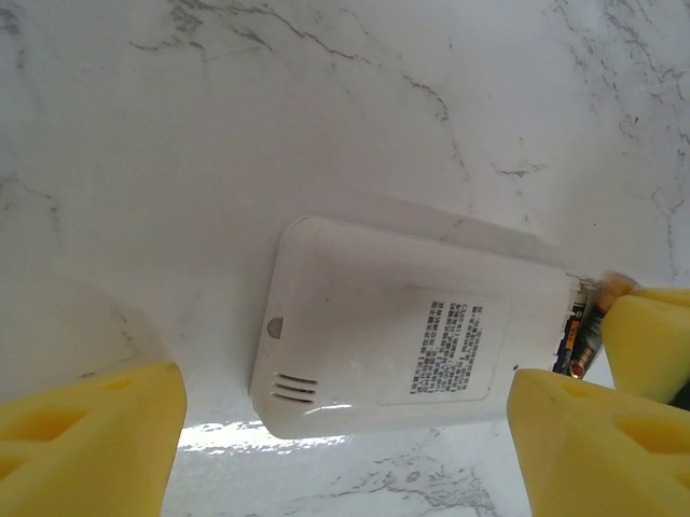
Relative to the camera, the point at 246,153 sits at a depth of 10 centimeters.
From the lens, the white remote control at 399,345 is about 11 centimeters away.
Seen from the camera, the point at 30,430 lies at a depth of 7 centimeters.
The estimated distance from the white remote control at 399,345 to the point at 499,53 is 9 centimeters.
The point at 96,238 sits 8 centimeters from the camera.
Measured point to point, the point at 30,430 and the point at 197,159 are 6 centimeters apart.
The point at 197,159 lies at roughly 9 centimeters from the camera.
